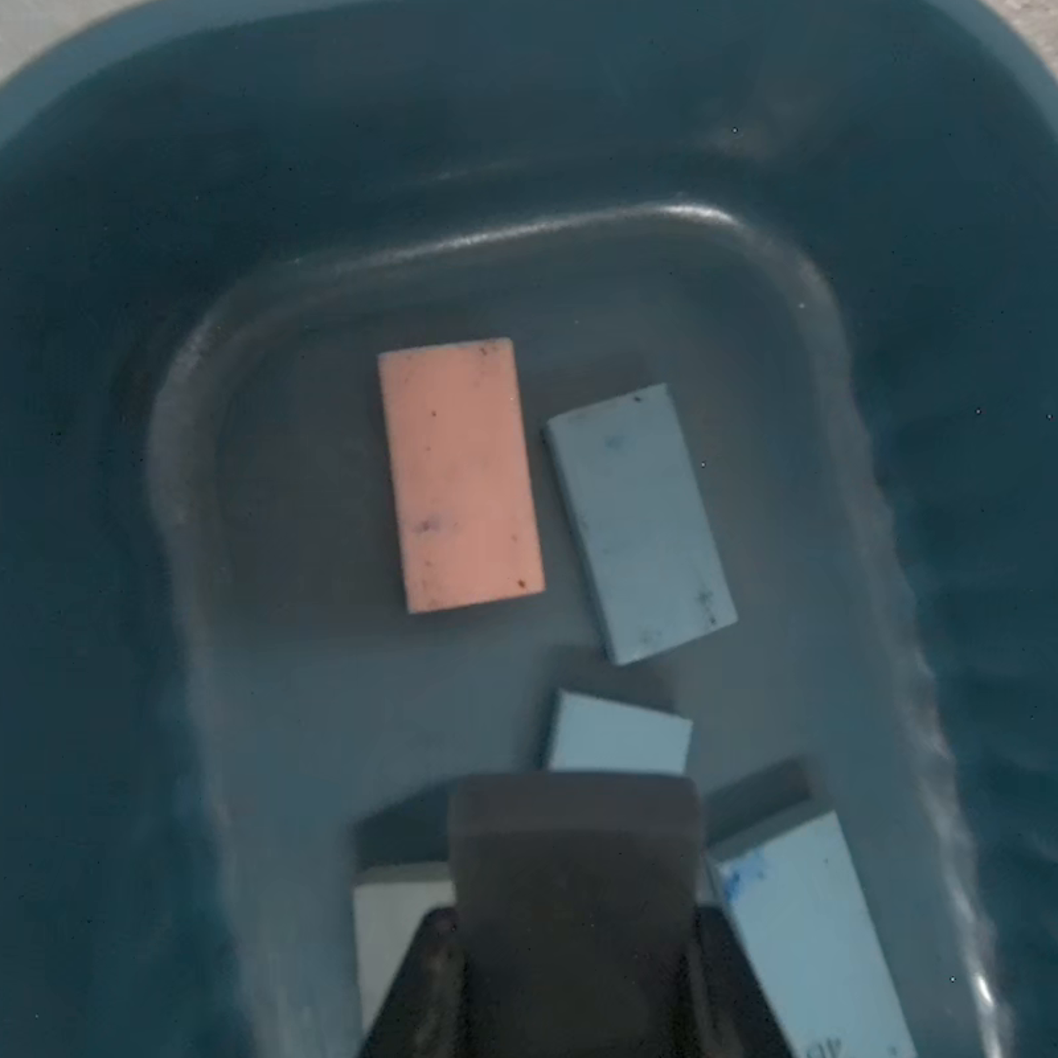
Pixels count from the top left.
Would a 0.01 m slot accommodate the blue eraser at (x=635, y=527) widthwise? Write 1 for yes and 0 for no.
0
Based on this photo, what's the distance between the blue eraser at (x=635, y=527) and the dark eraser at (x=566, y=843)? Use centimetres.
Approx. 8.0 cm.
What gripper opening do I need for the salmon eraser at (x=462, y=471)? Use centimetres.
Approx. 2.4 cm.
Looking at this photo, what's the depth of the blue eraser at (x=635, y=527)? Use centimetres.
Approx. 16.3 cm.
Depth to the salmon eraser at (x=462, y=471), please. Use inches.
Approx. 6.2 in.
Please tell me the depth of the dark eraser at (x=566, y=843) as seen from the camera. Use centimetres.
Approx. 8.8 cm.
